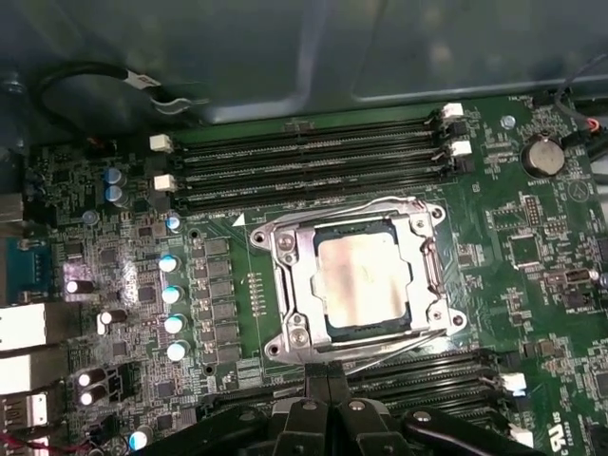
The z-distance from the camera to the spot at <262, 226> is 19.1 cm.
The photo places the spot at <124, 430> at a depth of 17.3 cm.
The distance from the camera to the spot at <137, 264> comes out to 18.5 cm.
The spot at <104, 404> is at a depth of 17.4 cm.
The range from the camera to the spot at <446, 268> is 19.6 cm.
